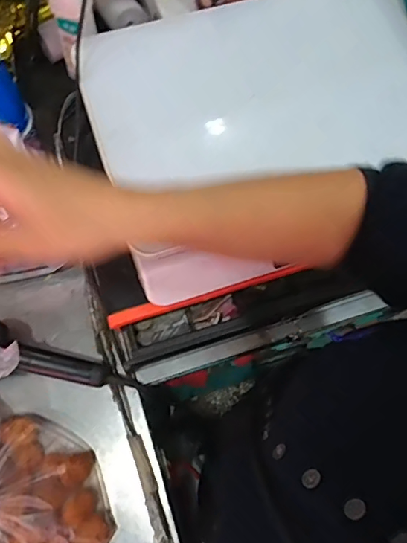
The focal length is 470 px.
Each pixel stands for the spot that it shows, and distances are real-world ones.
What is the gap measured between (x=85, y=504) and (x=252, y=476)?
0.950ft

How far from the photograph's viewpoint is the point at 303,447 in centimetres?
30.3

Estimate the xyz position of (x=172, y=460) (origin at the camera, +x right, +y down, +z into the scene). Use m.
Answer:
(-0.050, 0.296, 0.752)

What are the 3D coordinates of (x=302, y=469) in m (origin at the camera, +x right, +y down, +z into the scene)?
(0.058, 0.118, 0.290)

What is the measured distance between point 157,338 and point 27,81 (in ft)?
1.18

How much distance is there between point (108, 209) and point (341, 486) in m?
0.20

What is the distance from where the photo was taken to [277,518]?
0.27 metres

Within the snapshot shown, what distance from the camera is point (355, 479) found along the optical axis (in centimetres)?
27.0

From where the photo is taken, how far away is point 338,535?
246mm

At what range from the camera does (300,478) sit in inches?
11.22

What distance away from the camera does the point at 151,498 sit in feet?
1.76

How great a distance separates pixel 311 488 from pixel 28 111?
0.49m

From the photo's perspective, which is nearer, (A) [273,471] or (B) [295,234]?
(A) [273,471]

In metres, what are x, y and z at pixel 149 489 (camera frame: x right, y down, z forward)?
(-0.062, 0.246, 0.541)

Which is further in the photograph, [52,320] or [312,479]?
[52,320]

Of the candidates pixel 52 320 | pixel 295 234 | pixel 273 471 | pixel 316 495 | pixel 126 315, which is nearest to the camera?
pixel 316 495

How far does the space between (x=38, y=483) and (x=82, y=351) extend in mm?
155

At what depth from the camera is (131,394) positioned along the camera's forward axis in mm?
577

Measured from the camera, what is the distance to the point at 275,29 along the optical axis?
0.52 metres

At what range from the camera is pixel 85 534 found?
495mm

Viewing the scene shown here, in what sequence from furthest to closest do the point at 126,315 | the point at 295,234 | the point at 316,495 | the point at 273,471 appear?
1. the point at 126,315
2. the point at 295,234
3. the point at 273,471
4. the point at 316,495

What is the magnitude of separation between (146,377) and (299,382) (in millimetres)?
253

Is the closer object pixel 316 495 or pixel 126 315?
pixel 316 495
